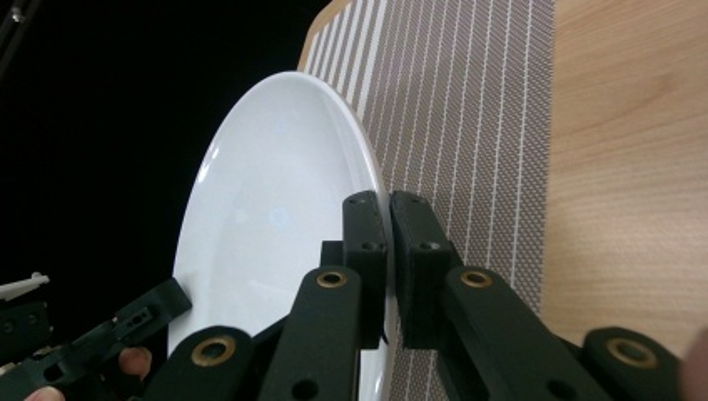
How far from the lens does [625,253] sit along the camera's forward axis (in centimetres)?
12.7

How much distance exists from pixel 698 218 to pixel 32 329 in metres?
0.371

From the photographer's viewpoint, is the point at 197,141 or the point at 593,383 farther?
the point at 197,141

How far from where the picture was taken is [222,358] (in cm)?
5.3

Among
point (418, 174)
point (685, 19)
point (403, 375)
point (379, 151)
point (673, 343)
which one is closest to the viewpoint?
point (673, 343)

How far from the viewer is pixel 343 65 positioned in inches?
14.39

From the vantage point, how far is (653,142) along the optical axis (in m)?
0.131

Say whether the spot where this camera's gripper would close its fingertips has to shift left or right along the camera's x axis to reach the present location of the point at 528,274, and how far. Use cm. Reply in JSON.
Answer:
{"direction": "right", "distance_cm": 6.4}

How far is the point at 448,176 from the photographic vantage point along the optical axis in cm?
20.5

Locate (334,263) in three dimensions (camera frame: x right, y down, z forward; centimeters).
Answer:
(-0.4, 1.5, 8.7)

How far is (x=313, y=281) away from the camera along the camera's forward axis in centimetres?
6.9

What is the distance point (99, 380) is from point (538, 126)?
29.7 cm

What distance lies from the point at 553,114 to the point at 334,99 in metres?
0.103

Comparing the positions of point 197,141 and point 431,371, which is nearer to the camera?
point 431,371

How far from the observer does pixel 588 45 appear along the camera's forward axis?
6.40 inches

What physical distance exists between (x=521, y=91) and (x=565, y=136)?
0.124 ft

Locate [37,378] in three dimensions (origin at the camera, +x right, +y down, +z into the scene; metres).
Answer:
(-0.166, 0.094, 0.189)

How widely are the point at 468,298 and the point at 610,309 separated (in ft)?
0.312

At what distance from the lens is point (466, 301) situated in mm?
63

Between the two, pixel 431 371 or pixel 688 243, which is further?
pixel 431 371

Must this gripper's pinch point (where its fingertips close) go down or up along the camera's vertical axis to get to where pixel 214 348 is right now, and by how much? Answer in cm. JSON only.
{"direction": "down", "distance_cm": 1.6}

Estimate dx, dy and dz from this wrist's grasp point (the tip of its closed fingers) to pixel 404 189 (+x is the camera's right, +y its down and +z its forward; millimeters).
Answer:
(24, -13, 119)

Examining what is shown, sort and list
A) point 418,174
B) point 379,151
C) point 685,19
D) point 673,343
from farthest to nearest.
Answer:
1. point 379,151
2. point 418,174
3. point 685,19
4. point 673,343

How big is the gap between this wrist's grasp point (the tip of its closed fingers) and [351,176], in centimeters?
5.1

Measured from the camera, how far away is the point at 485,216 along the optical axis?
0.178 meters

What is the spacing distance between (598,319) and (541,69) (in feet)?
0.388

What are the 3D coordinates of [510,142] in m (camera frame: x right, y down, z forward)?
(0.078, -0.028, 0.179)
